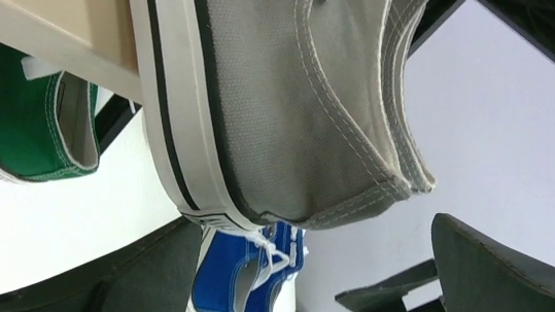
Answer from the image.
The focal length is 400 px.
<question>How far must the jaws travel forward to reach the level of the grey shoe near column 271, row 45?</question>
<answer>Roughly 28 mm.</answer>
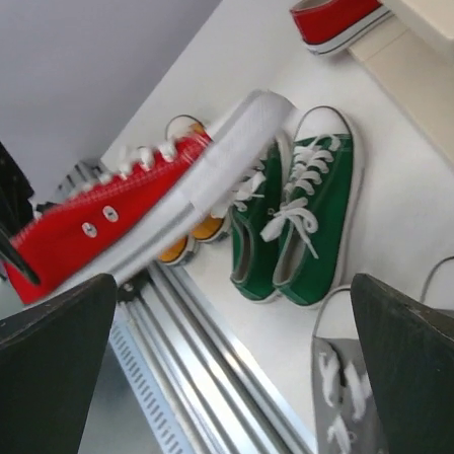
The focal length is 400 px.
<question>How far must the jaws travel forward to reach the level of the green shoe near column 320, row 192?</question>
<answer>Roughly 235 mm.</answer>
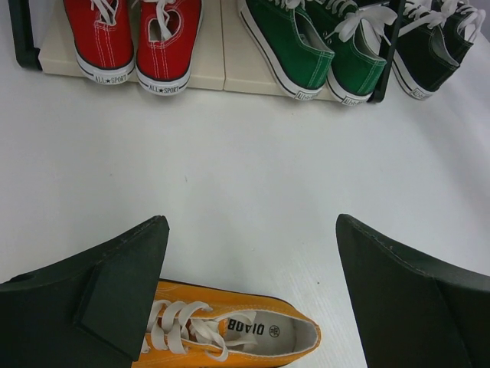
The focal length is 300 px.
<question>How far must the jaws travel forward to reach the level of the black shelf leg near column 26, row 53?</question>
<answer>Roughly 269 mm.</answer>
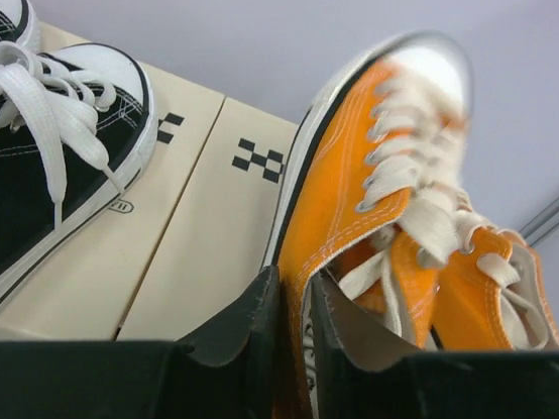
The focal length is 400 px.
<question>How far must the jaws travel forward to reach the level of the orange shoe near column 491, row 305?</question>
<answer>Roughly 14 mm.</answer>
